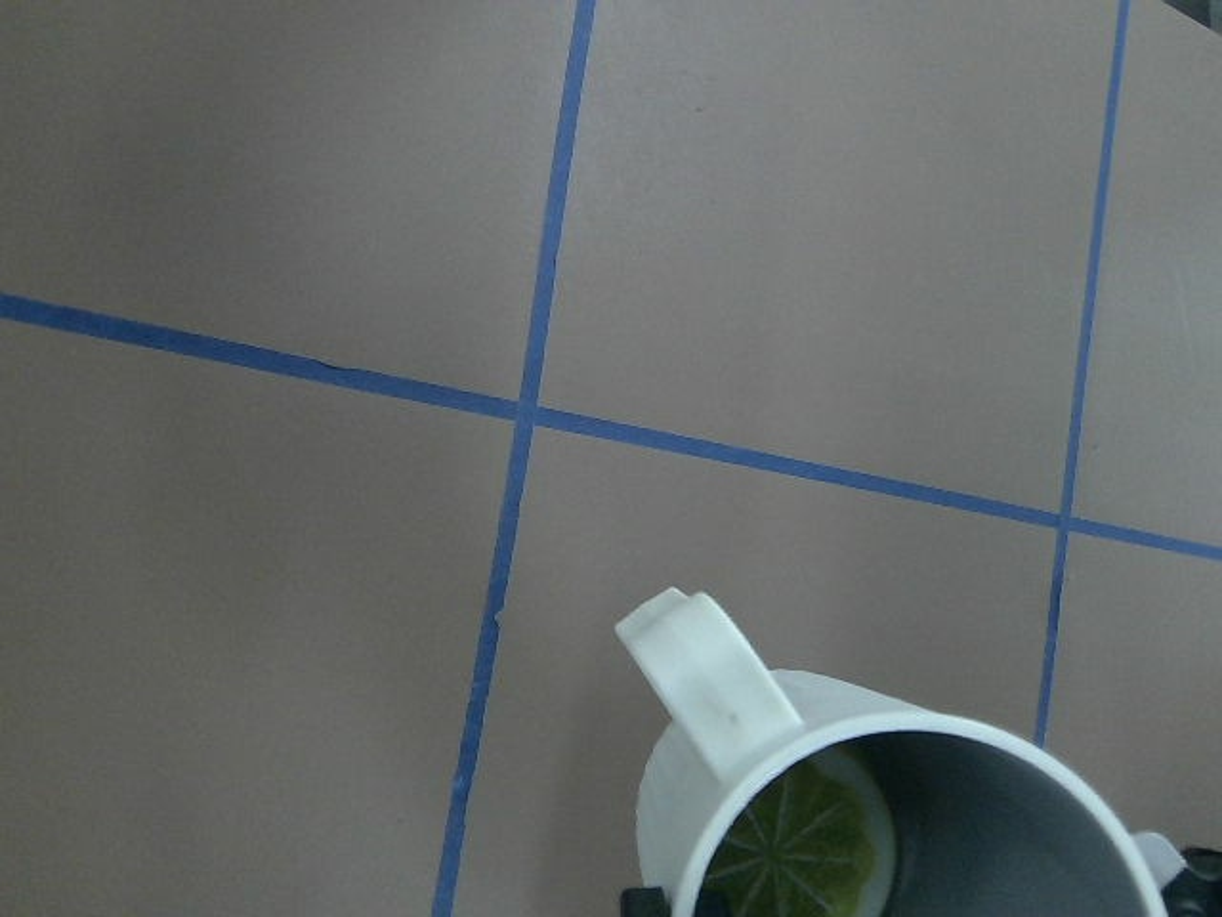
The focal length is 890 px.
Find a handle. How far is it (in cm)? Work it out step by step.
Position in the image: (697, 660)
Endpoints: (653, 599), (758, 748)
Size in pixels = √((758 - 653)² + (748 - 599)²) = 182 px
True size ≈ 3.8 cm
Distance = focal length × true size / size in pixels = 890 × 3.8 / 182 = 18.6 cm
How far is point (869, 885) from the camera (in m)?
0.239
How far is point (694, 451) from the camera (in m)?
0.490
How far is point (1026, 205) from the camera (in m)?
0.597
